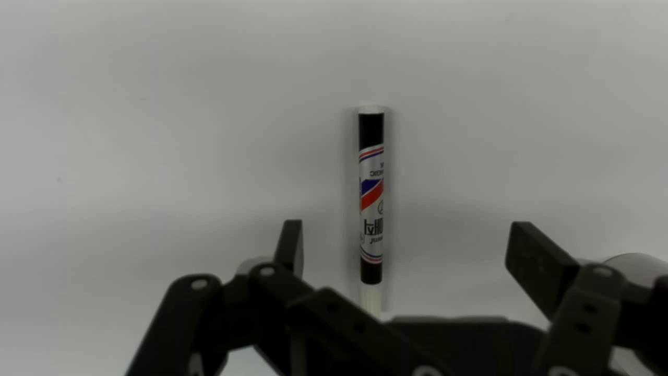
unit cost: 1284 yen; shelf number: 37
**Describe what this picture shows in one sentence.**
A black marker pen with a white, red and blue label lies on a plain pale surface, with the dark fingers of a gripper reaching in from the bottom of the view.

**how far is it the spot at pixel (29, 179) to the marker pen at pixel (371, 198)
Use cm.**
~22.1 centimetres

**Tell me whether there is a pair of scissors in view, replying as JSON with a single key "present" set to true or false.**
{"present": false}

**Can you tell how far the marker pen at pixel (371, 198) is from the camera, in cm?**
~24.1 centimetres

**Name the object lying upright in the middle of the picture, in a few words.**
a marker pen

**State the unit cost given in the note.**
1284 yen

